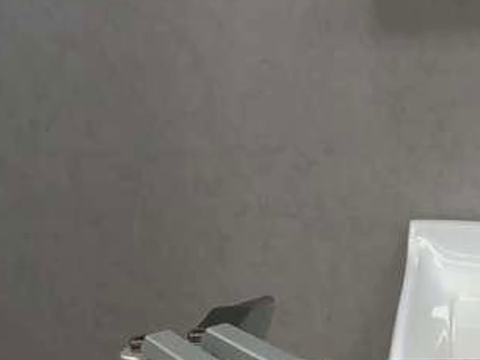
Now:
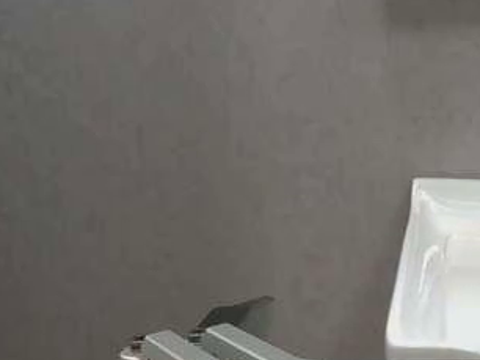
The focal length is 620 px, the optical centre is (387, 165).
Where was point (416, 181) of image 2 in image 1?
[414, 224]
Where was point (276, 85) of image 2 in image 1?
[240, 105]
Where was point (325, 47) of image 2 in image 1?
[299, 58]
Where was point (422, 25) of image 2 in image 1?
[421, 30]
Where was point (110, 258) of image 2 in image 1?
[43, 312]
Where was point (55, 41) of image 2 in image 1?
out of view
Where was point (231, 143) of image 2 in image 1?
[185, 176]
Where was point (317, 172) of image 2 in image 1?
[291, 211]
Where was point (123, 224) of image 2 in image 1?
[57, 271]
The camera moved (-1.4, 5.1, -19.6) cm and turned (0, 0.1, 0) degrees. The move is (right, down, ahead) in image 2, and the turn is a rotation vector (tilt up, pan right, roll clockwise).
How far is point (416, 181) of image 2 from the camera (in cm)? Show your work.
Match in image 1: (414, 224)
Lens distortion: small
Corrected for the turn = (414, 224) rotated by (0, -0.1, 0) degrees = (413, 224)
Disparity in y = 224 - 181 = 43 px
Pixels from centre = 224 - 165 = 59 px
Depth = (focal length × move down - pixels from centre × move ahead) / disparity = (620 × 5.1 - 59 × (-19.6)) / 43 = (3162 - (-1156.4)) / 43 = 4318.4 / 43 = 100.4 cm
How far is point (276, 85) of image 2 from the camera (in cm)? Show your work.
Match in image 1: (240, 105)
Lens distortion: small
Corrected for the turn = (240, 105) rotated by (0, -0.1, 0) degrees = (239, 105)
Disparity in x = 239 - 276 = -37 px
Pixels from centre = 239 - 387 = -148 px
Depth = (focal length × move right - pixels from centre × move ahead) / disparity = (620 × (-1.4) - (-148) × (-19.6)) / (-37) = (-868 - 2900.8) / (-37) = -3768.8 / (-37) = 101.9 cm
